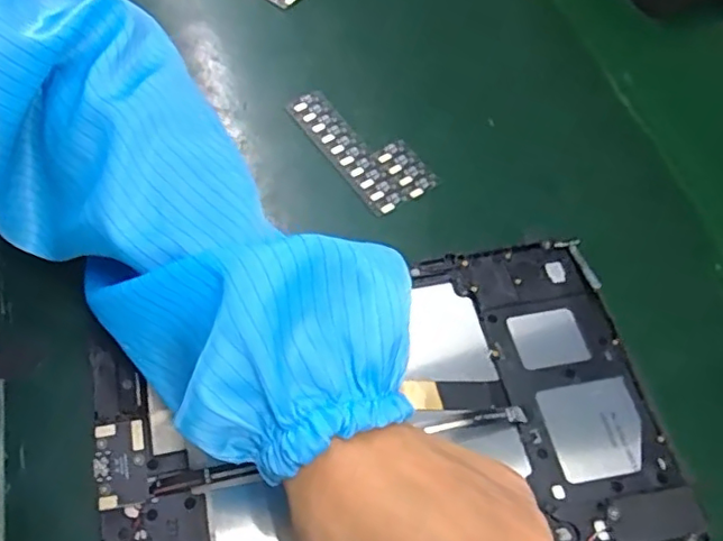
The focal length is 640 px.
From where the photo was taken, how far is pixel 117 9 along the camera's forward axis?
261 mm

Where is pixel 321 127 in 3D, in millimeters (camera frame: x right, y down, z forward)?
(-26, -85, 393)

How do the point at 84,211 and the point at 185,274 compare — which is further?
the point at 84,211

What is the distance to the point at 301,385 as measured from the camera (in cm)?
21.0

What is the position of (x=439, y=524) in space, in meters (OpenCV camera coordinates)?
(0.023, 0.076, 0.187)

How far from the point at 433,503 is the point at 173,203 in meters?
0.145

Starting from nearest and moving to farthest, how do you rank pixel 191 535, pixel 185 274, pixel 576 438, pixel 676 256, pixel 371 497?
pixel 371 497 < pixel 185 274 < pixel 191 535 < pixel 576 438 < pixel 676 256

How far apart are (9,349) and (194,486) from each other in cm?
13.2

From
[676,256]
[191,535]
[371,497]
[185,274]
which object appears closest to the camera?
[371,497]

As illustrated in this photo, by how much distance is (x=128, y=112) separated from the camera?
0.815 ft

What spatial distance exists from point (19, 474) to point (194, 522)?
0.096 meters

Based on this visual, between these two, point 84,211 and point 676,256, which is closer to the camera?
point 84,211

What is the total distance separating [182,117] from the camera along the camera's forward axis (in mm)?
262

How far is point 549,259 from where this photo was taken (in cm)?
32.8

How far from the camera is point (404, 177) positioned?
37.9 cm

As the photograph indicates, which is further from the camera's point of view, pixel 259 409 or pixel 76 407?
pixel 76 407

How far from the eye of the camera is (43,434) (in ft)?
0.928

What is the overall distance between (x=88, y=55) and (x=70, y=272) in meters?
0.118

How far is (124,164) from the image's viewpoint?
0.793ft

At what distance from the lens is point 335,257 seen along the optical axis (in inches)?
8.54

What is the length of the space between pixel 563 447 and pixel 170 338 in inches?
6.70

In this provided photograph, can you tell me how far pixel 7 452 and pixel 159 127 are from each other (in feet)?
0.547

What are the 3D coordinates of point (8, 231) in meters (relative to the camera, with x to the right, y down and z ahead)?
(-0.169, -0.019, 0.289)
